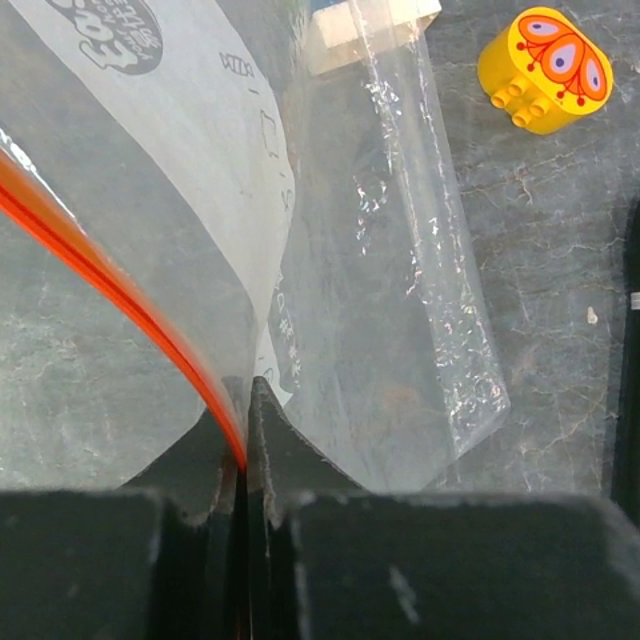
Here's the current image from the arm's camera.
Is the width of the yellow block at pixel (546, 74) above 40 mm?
Yes

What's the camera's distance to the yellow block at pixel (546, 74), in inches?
11.5

